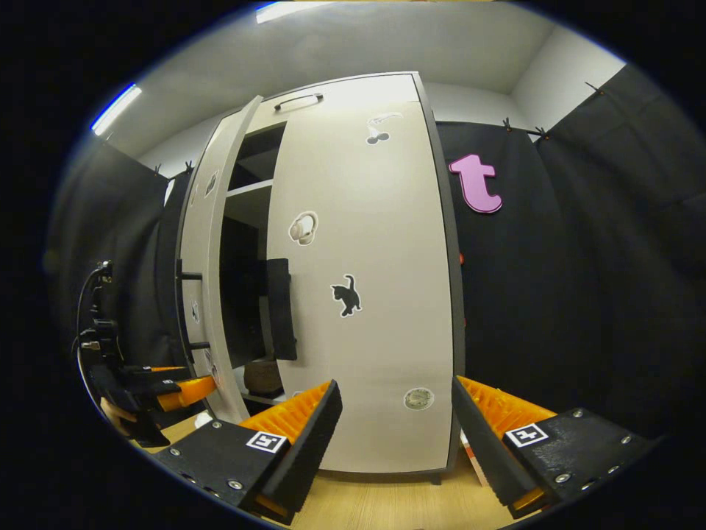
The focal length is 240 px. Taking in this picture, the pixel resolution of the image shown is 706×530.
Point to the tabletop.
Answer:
[389,500]

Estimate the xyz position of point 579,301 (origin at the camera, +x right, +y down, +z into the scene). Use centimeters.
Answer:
(83.0, 15.2, 56.1)

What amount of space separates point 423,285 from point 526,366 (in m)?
0.705

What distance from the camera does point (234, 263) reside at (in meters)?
0.596

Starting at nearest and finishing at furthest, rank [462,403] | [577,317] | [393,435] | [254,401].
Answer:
[462,403]
[393,435]
[254,401]
[577,317]

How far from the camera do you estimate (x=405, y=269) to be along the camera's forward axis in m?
0.293

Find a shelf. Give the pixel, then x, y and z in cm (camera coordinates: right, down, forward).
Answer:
[253,188], at (-21.7, -18.2, 44.5)

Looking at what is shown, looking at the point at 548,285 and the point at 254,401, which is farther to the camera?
the point at 548,285

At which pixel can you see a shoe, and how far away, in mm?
[262, 375], 361 mm

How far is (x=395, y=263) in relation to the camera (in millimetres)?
296

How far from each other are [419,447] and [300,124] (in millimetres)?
680

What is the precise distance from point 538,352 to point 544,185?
776mm

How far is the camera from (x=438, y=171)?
1.008 feet

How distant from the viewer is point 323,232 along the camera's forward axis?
317mm

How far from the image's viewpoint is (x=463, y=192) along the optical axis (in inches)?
29.98

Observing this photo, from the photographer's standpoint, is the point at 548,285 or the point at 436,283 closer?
the point at 436,283

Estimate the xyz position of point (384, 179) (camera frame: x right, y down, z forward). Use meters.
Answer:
(0.042, -0.139, 0.317)

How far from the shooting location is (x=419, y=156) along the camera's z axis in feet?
1.036

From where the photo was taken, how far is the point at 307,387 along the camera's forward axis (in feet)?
0.963

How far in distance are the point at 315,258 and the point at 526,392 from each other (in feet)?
2.930
